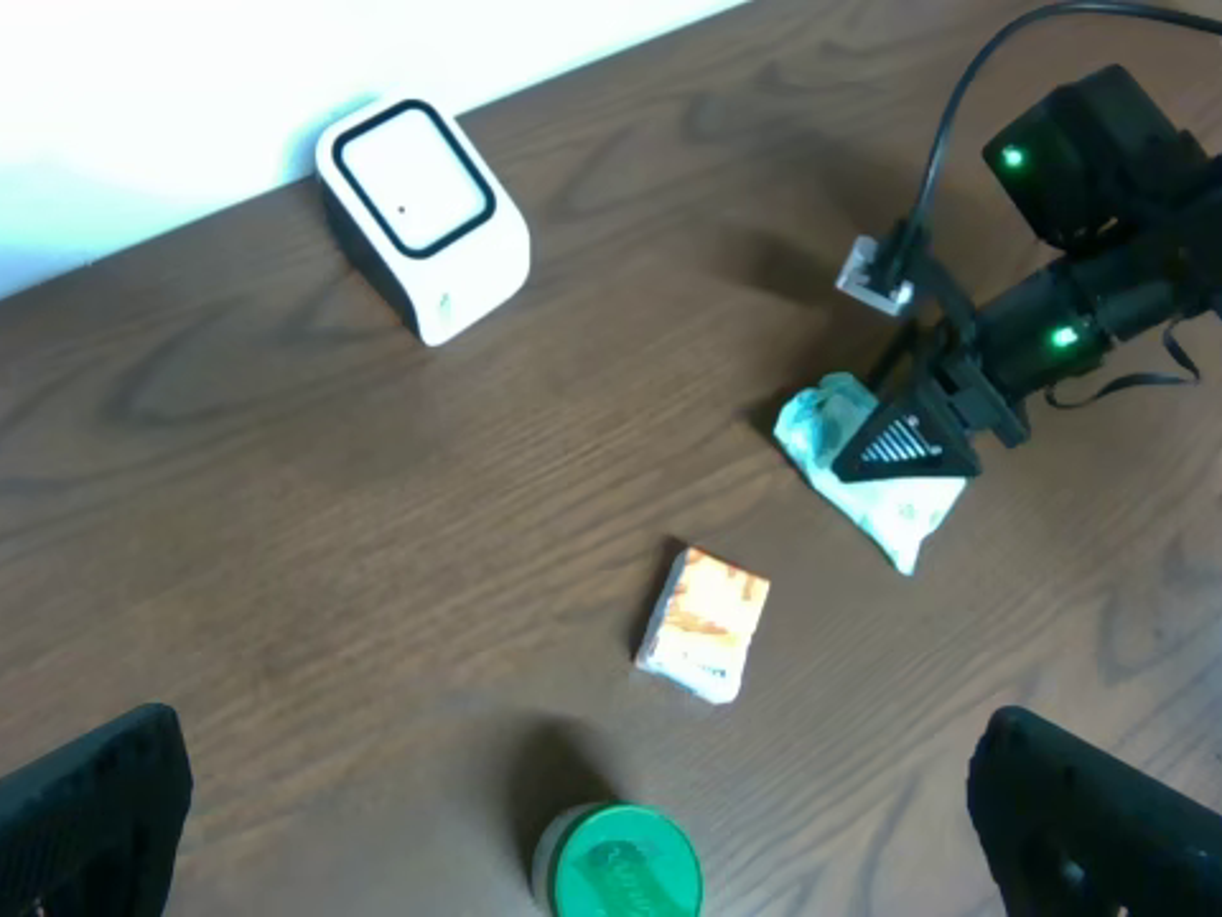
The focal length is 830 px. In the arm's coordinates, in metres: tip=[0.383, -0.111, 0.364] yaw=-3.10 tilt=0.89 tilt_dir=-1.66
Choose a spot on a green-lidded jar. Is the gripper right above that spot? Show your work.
Green-lidded jar: at (614, 857)
Spot straight below the gripper: (453, 810)
Offset right in the picture ≈ 0.068 m
Offset up in the picture ≈ -0.019 m
Picture right, in the arm's axes = (cos(yaw), sin(yaw)) = (cos(-3.10), sin(-3.10)) = (-0.999, -0.042)
Picture up, in the arm's axes = (-sin(yaw), cos(yaw)) = (0.042, -0.999)
Move = offset right × picture right + offset up × picture up = 0.068 × (-0.999, -0.042) + (-0.019) × (0.042, -0.999) = (-0.069, 0.016) m
Target = tip + move = (0.383, -0.111) + (-0.069, 0.016) = (0.314, -0.095) m
Distance to move = √((-0.069)² + 0.016²) = 0.071 m
Lined up (within 0.02 m)? 0.071 ≥ 0.02, so no
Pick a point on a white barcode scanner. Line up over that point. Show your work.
White barcode scanner: at (423, 215)
Spot straight below the gripper: (453, 810)
Offset right in the picture ≈ -0.042 m
Offset up in the picture ≈ 0.317 m
Picture right, in the arm's axes = (cos(yaw), sin(yaw)) = (cos(-3.10), sin(-3.10)) = (-0.999, -0.042)
Picture up, in the arm's axes = (-sin(yaw), cos(yaw)) = (0.042, -0.999)
Move = offset right × picture right + offset up × picture up = -0.042 × (-0.999, -0.042) + 0.317 × (0.042, -0.999) = (0.055, -0.315) m
Target = tip + move = (0.383, -0.111) + (0.055, -0.315) = (0.438, -0.426) m
Distance to move = √(0.055² + (-0.315)²) = 0.320 m
Already lined up (within 0.02 m)? 0.320 ≥ 0.02, so no
